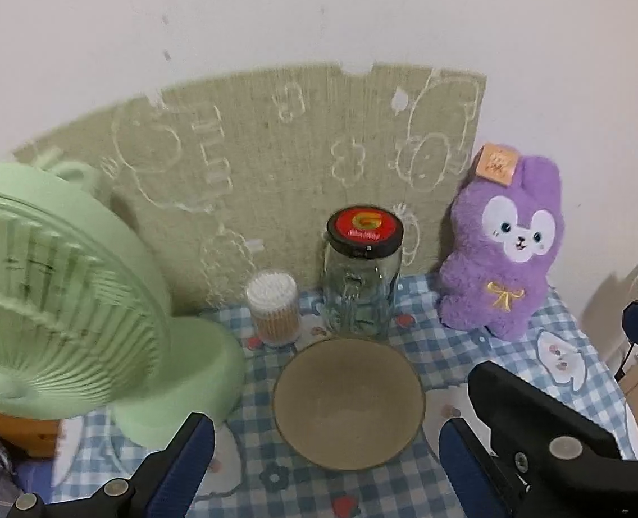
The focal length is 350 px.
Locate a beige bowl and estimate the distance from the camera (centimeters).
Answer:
(348, 404), 29.5 centimeters

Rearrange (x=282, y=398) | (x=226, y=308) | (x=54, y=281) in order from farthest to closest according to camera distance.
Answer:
(x=226, y=308), (x=282, y=398), (x=54, y=281)

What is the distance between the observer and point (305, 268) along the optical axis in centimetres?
42.2

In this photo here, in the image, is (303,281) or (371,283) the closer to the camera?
(371,283)

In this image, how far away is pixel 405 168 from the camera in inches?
14.16

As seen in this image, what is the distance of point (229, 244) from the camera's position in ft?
1.248

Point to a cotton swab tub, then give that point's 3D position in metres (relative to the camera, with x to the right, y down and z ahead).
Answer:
(270, 308), at (-0.048, 0.050, 0.343)

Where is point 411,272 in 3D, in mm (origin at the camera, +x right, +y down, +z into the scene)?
(125, 16, 456)

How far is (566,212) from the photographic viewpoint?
1.409ft

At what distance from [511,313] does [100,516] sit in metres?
0.399

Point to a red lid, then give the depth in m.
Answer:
(365, 228), 0.316 m

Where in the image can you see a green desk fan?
(35,305)

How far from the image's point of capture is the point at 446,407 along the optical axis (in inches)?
12.27

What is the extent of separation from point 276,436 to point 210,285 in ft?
0.660

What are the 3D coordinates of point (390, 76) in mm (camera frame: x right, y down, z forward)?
(65, -177, 292)

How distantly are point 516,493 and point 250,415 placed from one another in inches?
12.12

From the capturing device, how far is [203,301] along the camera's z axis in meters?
0.424

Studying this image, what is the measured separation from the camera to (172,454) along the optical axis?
0.265 feet

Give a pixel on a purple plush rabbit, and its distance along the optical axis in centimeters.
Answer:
[506,248], 32.6 centimeters

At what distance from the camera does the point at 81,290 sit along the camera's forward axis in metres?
0.125

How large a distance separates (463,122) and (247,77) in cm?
22.1

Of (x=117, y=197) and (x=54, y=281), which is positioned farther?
(x=117, y=197)
